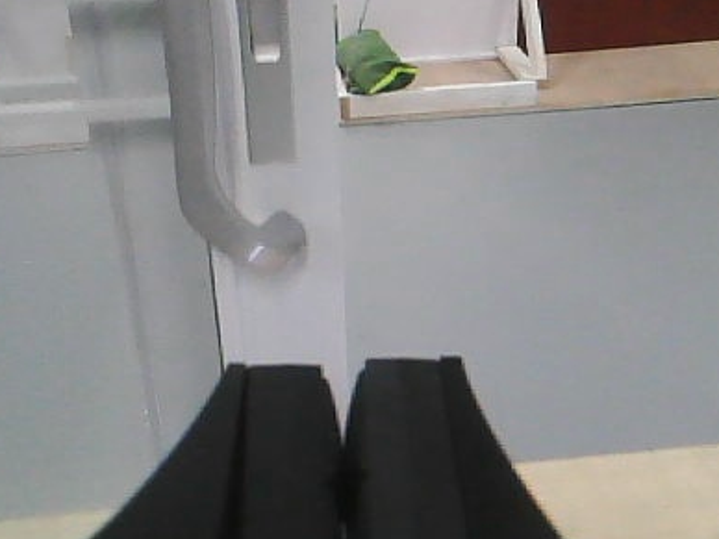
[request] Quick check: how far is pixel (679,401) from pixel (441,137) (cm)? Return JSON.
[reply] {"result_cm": 131.3}
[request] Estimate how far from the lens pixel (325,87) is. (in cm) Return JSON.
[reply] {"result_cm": 50.3}
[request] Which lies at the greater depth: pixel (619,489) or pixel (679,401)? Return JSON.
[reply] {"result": "pixel (679,401)"}
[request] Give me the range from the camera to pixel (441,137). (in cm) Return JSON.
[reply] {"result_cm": 276.0}
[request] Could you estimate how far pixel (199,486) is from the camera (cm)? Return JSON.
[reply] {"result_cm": 9.0}
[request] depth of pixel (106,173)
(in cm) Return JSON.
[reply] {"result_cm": 51.1}
